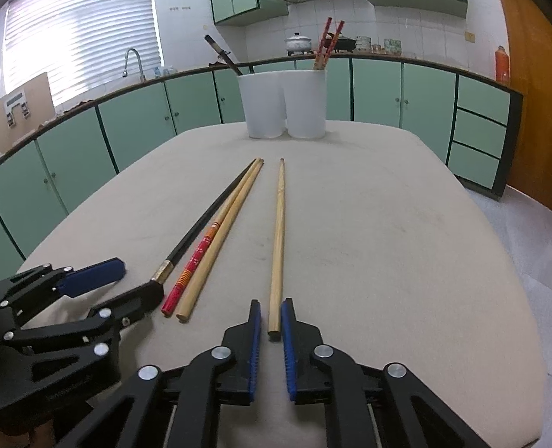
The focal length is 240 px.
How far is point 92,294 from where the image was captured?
14.5cm

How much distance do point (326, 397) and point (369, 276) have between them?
94 mm

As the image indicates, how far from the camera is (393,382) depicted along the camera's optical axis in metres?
0.057

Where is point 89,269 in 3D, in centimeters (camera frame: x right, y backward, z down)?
(-13.5, -13.2, 3.0)

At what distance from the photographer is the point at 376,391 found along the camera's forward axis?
2.32 inches

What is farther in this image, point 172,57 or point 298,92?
point 172,57

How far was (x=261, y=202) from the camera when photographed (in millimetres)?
227

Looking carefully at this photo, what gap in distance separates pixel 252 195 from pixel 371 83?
1597 millimetres

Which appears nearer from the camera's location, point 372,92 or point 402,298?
point 402,298

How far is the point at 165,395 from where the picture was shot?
0.056m

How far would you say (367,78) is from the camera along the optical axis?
132.6 centimetres

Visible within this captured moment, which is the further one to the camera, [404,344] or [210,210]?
[210,210]

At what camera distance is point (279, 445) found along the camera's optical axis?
2.66 inches

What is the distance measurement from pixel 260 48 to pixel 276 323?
2.954 meters

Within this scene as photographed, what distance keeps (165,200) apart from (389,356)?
26.4 centimetres

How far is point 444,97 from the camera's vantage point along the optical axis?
105.2 cm

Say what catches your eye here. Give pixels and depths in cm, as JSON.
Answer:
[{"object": "white two-cup holder", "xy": [286, 105], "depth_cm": 37.6}]

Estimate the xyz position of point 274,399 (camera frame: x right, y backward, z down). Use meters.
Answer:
(0.000, -0.087, 0.079)
